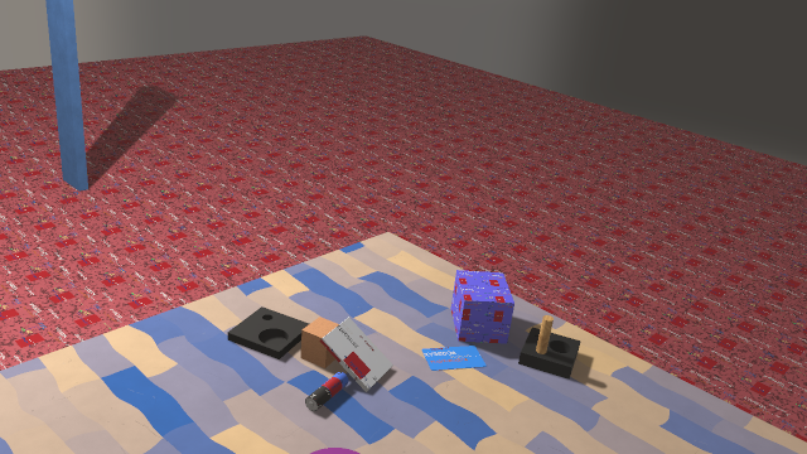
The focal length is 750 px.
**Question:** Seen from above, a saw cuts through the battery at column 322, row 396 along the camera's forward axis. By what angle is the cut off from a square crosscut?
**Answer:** 59°

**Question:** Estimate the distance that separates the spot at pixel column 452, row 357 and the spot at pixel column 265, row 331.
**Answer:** 0.280 m

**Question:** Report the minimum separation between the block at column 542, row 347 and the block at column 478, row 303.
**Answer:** 0.029 m

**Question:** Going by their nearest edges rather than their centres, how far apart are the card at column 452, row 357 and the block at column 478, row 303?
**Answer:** 0.011 m

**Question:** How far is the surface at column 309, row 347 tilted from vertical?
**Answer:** 0°

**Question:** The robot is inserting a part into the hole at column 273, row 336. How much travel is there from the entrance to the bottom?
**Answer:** 0.012 m

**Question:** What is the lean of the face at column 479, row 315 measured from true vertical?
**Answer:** 0°

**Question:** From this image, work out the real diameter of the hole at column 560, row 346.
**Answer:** 0.034 m

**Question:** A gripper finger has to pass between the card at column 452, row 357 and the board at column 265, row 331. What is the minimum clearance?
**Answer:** 0.171 m

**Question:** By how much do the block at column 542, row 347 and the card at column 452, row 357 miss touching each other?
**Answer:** 0.051 m

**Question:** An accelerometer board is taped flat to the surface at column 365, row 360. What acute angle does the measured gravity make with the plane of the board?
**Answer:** 57°

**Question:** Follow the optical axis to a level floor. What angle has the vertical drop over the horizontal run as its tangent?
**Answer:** 25°

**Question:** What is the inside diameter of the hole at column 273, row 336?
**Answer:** 0.043 m

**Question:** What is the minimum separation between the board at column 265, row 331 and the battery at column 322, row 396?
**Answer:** 0.093 m

